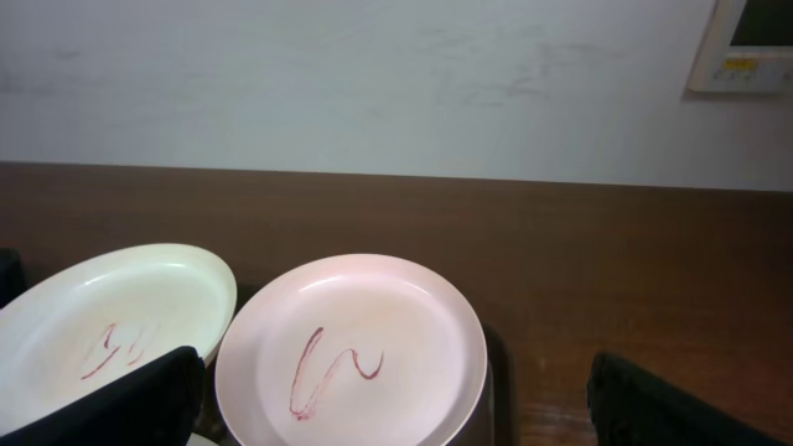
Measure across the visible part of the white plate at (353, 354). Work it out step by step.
Real size ≈ 18.4 cm
Edge pixels: (221, 350), (485, 350)
Size in the image = 485 − 221 = 264 px
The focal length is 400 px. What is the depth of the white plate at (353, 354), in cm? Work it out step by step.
Depth = focal length × real size ÷ size in the image = 400 × 18.4 ÷ 264 = 27.9 cm
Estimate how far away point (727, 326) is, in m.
0.347
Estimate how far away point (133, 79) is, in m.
0.594
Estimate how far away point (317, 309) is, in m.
0.333
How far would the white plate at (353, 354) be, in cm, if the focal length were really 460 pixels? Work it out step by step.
Depth = focal length × real size ÷ size in the image = 460 × 18.4 ÷ 264 = 32.1 cm
